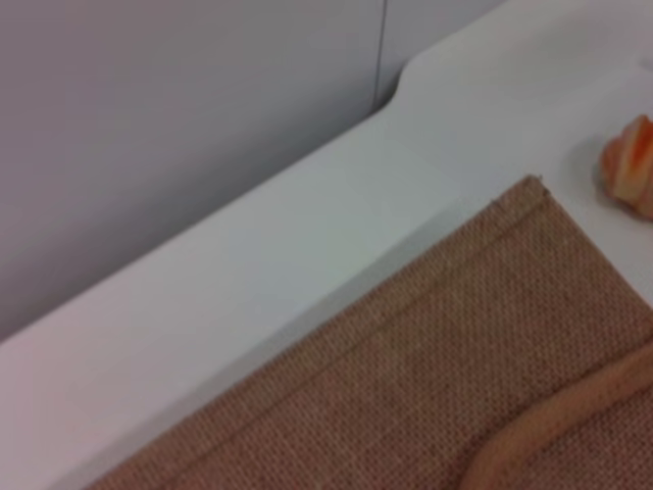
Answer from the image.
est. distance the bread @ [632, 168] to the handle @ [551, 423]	15 centimeters
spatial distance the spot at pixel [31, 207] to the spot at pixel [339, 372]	15 centimeters
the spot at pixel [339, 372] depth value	24 centimeters
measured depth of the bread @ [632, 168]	32 centimeters
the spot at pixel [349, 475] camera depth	22 centimeters
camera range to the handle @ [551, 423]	23 centimeters
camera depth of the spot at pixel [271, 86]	34 centimeters
